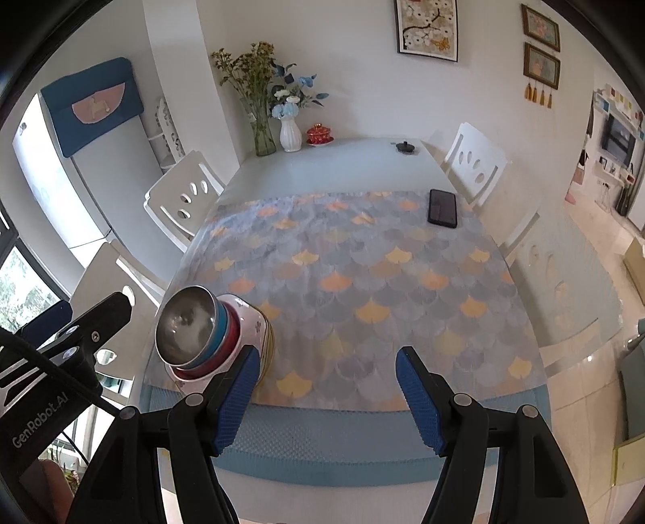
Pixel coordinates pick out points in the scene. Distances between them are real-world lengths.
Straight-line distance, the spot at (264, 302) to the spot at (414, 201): 46.5 cm.
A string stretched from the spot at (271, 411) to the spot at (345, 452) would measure 12.4 cm.
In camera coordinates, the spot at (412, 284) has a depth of 44.6 cm.
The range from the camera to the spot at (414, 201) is 61.3 cm.
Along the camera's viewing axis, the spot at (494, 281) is 42.3 cm out.
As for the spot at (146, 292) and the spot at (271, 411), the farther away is the spot at (146, 292).
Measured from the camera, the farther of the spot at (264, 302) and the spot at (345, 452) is the spot at (264, 302).
